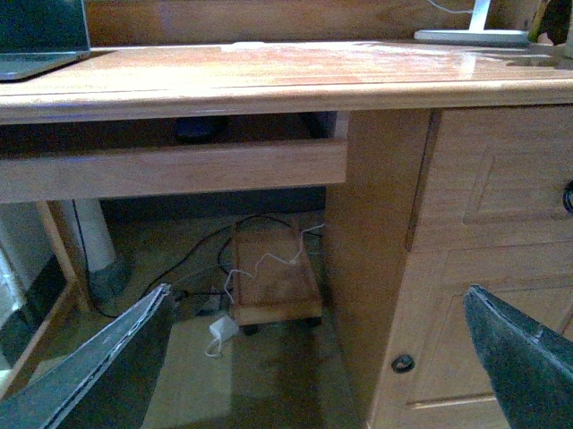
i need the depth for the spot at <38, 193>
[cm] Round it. 35 cm
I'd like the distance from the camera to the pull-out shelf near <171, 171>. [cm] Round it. 35 cm
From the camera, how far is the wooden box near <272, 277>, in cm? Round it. 108 cm
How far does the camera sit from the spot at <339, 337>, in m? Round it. 0.93 m
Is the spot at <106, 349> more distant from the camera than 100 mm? no
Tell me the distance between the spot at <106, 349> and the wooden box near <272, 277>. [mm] 1024 mm
